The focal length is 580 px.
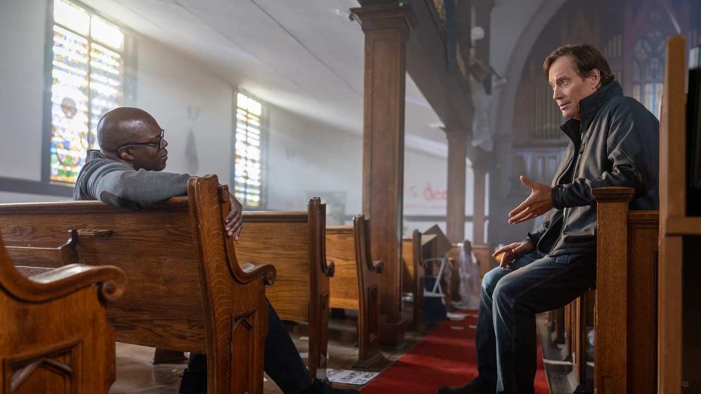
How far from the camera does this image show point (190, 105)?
9.70 meters

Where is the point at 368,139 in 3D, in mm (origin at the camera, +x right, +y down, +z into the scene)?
(124, -389, 3896)

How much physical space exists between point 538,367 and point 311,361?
1.29 meters

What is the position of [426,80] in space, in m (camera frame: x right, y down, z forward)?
(0.80, -1.23, 6.07)

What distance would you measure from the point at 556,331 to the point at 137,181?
3209 millimetres

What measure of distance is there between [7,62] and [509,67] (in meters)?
8.25

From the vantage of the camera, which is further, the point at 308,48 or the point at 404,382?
the point at 308,48

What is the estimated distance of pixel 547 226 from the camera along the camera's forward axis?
2.09 meters

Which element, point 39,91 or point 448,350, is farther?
point 39,91

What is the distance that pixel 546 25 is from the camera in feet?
35.3

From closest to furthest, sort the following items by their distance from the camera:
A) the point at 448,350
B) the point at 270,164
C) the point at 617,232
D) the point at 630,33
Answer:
the point at 617,232, the point at 448,350, the point at 630,33, the point at 270,164

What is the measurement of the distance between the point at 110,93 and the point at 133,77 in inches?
24.2

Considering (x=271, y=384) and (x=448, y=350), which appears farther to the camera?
(x=448, y=350)

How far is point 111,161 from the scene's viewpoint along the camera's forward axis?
1.87m

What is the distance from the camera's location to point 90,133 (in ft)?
23.9

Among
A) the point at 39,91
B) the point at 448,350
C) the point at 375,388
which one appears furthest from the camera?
the point at 39,91

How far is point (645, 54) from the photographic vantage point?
10133 mm

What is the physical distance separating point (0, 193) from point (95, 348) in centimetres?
570

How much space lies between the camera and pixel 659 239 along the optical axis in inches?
56.1

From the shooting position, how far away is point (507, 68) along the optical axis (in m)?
10.9

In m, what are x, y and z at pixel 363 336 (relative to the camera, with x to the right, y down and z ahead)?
(0.07, 0.75, 3.09)

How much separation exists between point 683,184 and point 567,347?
2.54m

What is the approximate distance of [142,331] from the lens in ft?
5.70
